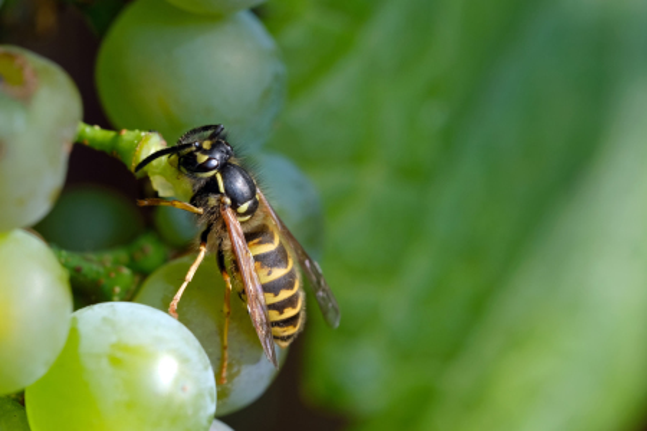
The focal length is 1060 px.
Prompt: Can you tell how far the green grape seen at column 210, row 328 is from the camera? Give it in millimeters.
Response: 61 mm.

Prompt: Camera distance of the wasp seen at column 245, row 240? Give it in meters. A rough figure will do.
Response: 0.07 m or so.

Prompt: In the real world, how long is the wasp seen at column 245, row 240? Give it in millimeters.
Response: About 15 mm.

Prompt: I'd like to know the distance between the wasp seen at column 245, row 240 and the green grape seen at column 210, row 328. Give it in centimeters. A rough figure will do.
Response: I get 1 cm.

